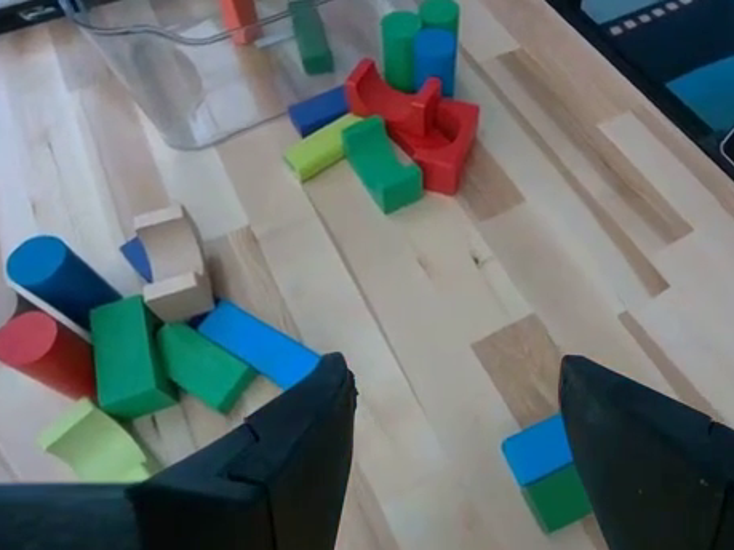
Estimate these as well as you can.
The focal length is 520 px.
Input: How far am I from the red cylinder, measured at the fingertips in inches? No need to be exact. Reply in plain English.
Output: Distance from the fingertips to the red cylinder: 9 in.
